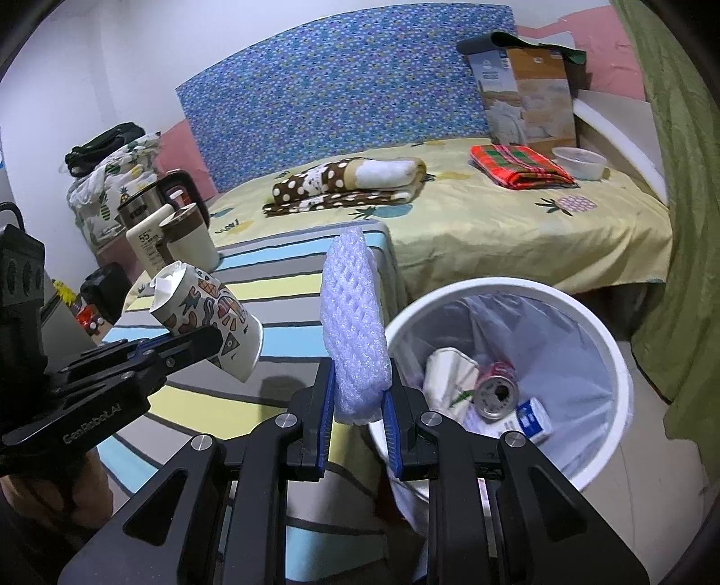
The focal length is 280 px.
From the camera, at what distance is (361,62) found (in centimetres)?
98.9

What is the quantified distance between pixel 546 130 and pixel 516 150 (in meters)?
0.229

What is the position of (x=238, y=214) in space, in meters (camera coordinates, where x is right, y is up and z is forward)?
(-0.457, 0.339, 1.015)

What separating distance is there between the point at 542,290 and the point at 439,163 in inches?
34.84

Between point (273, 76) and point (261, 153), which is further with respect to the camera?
point (261, 153)

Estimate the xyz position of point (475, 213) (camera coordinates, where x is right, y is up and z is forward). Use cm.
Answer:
(28.2, 19.6, 56.6)

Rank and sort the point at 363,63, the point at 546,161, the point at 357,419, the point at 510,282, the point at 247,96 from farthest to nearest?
1. the point at 247,96
2. the point at 363,63
3. the point at 546,161
4. the point at 510,282
5. the point at 357,419

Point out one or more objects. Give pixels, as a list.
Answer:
- white foam net sleeve (356, 324)

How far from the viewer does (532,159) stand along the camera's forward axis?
695mm

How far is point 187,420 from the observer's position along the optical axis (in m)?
0.233

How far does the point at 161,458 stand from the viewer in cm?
19.8

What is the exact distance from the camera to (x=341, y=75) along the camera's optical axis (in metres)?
1.044

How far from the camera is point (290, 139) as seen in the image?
1.289m

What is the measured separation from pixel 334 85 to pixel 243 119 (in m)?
0.537

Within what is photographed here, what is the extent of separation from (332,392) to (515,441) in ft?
0.216

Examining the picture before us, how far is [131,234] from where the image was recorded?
425 mm

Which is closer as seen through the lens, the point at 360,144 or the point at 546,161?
the point at 546,161

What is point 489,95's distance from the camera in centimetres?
88.3
